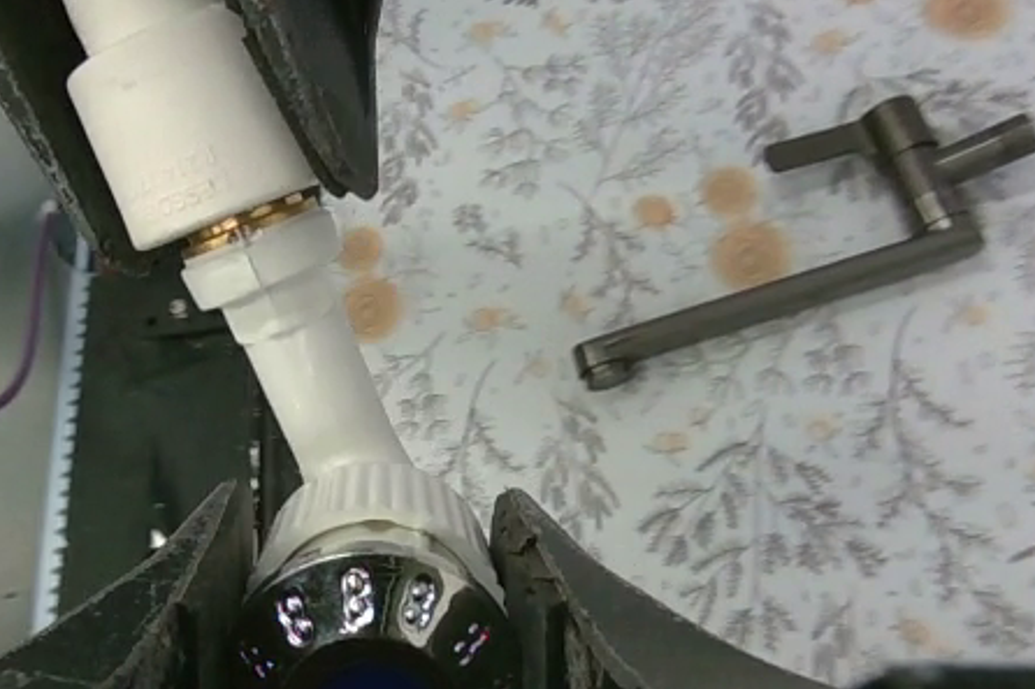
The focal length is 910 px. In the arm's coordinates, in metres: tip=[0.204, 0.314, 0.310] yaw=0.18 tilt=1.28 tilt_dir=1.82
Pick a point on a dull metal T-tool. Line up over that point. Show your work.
Dull metal T-tool: pixel (894, 138)
Where the gripper would land: (375, 509)
Error right in the image: about 0.199 m
Error up in the image: about 0.238 m
Image right, in the arm's axes = (cos(yaw), sin(yaw)) = (cos(0.18), sin(0.18)) = (0.984, 0.179)
Image up, in the arm's axes = (-sin(yaw), cos(yaw)) = (-0.179, 0.984)
Move = error right * image right + error up * image up = 0.199 * (0.984, 0.179) + 0.238 * (-0.179, 0.984) = (0.153, 0.270) m
Goal = tip + move = (0.204, 0.314) + (0.153, 0.270) = (0.357, 0.584) m
Length of the move = sqrt(0.153^2 + 0.270^2) = 0.310 m
Lined up before moving (within 0.02 m)? 0.310 >= 0.02, so no
